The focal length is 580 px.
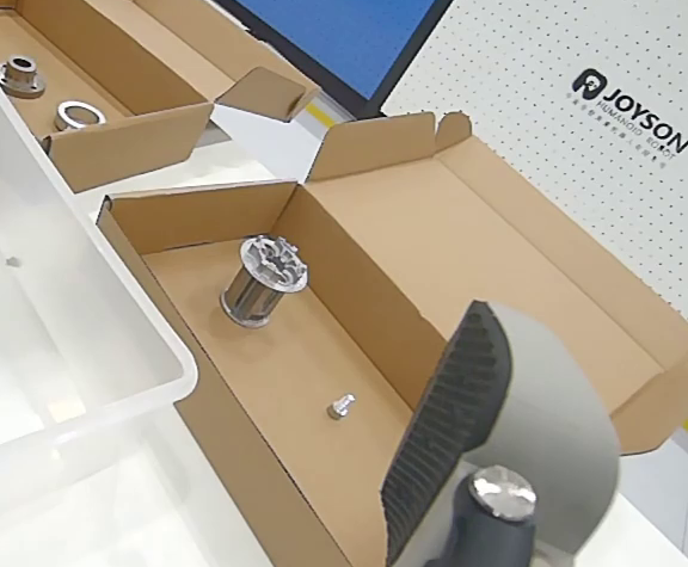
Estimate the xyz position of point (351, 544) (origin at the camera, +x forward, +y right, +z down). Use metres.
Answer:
(0.381, 0.004, 0.166)

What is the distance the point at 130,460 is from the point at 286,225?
0.279 metres

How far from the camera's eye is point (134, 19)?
0.717 m

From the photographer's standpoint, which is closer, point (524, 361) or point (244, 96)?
point (524, 361)

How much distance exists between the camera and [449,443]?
3.80 inches

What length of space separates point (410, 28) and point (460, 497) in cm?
227.9

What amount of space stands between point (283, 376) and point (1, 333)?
208 millimetres

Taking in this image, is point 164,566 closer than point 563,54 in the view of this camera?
Yes

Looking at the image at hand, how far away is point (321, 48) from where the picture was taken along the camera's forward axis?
2.314 meters

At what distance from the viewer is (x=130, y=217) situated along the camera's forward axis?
0.419m

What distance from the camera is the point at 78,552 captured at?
0.922 ft

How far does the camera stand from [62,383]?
0.339 metres

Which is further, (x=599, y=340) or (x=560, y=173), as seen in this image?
(x=560, y=173)

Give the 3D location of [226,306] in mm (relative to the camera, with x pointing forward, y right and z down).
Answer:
(465, -94, 22)

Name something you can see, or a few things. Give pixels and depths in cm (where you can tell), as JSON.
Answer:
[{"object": "flanged bushing", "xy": [20, 74], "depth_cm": 49.9}, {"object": "gear-topped cylinder", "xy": [260, 279], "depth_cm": 43.5}, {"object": "metal ring", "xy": [81, 112]}]

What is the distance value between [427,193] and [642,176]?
162.0cm

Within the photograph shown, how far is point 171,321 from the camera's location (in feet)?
1.167

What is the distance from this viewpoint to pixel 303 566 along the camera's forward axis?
32.0cm
